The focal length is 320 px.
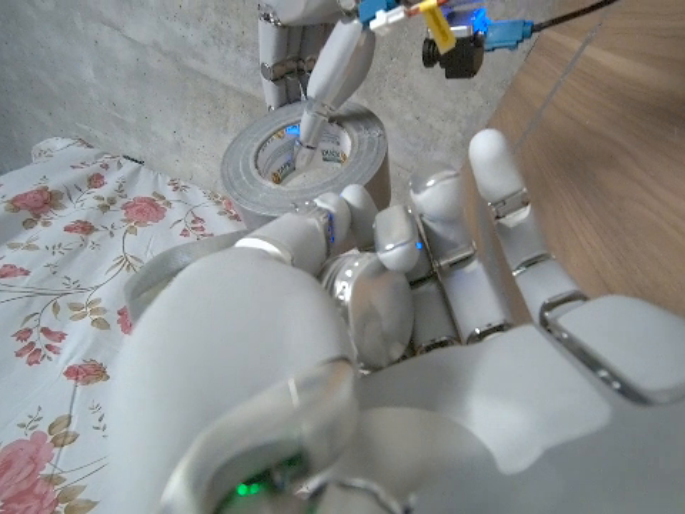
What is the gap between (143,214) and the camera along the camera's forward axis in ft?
2.207

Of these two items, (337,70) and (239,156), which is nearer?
(337,70)

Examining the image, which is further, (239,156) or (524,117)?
(524,117)

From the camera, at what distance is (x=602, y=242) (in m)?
0.273

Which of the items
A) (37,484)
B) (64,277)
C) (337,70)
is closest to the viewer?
(337,70)

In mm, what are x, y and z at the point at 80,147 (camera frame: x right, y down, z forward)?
(-552, -211, 749)

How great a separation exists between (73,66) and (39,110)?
17.1 cm

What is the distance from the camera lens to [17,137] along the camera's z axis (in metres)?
0.941

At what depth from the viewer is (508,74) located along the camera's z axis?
0.659 metres

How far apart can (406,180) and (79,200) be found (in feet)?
2.216

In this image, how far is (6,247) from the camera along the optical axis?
536 millimetres

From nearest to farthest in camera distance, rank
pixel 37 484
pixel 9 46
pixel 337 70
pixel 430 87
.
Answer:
pixel 337 70, pixel 37 484, pixel 430 87, pixel 9 46

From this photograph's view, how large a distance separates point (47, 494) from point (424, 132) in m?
0.812

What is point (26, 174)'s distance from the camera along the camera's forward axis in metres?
0.645

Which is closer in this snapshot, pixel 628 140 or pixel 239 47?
pixel 628 140

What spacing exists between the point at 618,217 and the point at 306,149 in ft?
0.937

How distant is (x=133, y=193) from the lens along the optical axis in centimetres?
70.0

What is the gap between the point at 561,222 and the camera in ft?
1.131

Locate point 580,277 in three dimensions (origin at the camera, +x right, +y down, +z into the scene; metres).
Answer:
(0.232, 0.019, 0.285)

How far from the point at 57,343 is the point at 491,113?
0.861m

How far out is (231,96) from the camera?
780 millimetres

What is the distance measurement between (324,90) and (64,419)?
0.449 meters

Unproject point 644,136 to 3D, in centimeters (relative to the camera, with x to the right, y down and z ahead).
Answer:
(27.6, -10.1, 26.6)
